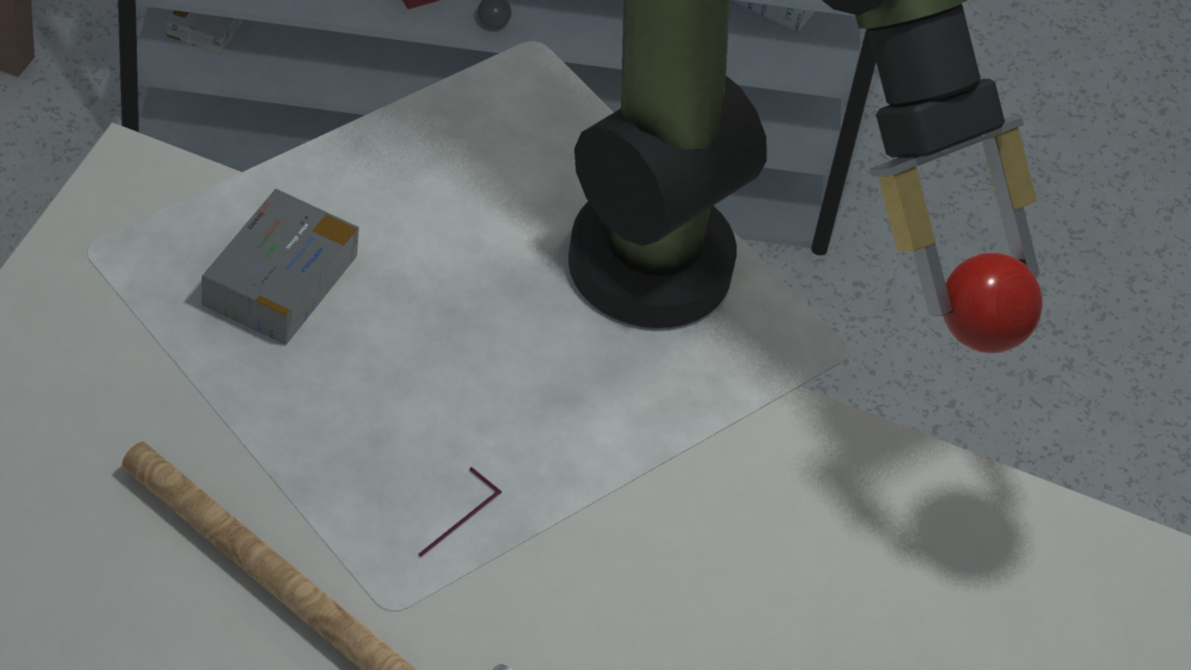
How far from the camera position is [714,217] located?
225.0 cm

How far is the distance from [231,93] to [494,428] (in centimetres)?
129.0

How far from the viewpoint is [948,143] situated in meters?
1.899

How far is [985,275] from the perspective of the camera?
1.919m

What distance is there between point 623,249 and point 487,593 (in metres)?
0.318

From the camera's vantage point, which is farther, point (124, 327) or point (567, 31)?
point (567, 31)

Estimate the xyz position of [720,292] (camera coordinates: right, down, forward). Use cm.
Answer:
(10.0, -3.3, 221.9)

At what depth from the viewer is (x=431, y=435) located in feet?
6.960

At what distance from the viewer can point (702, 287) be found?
7.219ft

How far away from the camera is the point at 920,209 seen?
6.260 feet

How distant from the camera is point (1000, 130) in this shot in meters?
1.938

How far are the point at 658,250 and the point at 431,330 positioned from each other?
188 mm

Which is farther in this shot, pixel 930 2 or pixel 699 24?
pixel 699 24

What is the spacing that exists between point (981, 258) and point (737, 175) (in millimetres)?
270

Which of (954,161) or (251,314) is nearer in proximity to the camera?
(251,314)

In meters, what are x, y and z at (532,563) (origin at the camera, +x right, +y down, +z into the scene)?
(-0.046, 0.168, 2.057)

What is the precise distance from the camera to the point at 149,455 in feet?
6.727

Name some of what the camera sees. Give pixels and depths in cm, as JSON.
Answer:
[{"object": "box", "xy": [280, 266], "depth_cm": 216.6}]
